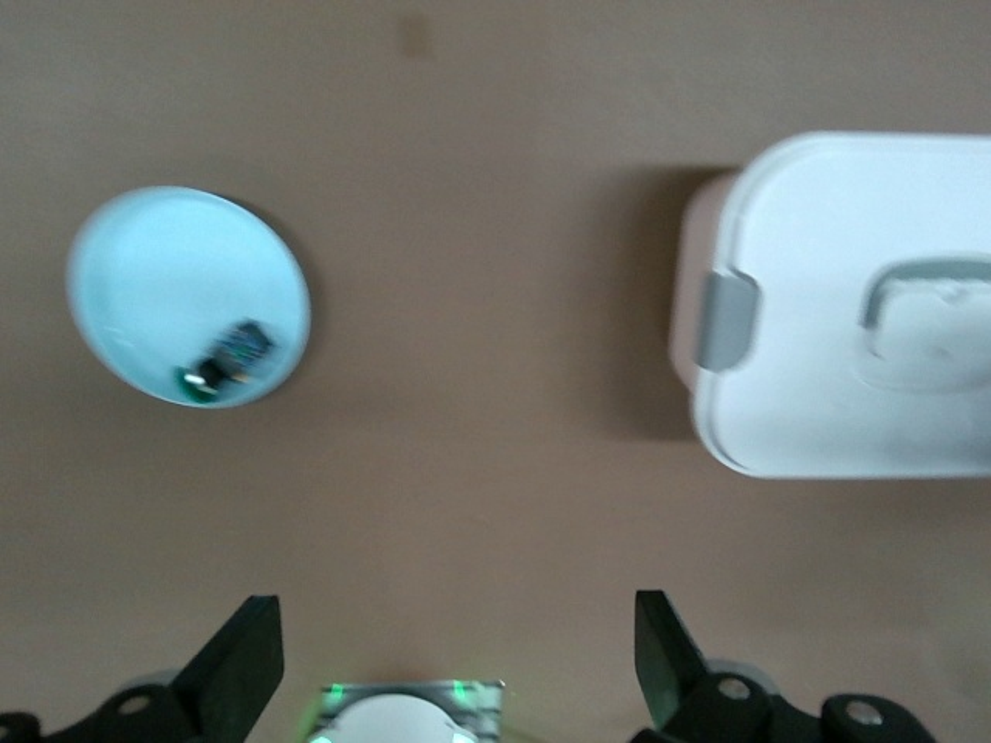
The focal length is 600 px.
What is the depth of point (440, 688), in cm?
66.8
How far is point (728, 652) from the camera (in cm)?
68.1
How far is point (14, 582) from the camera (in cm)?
58.8
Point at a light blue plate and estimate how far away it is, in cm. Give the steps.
Pixel: (171, 263)
Edge pixels: (69, 267), (309, 327)
Size in the image = √((309 − 69)² + (327 − 267)²) = 247 px
Actual size ≈ 20.5 cm
Distance = focal length × actual size ÷ size in the image = 600 × 20.5 ÷ 247 = 49.8 cm
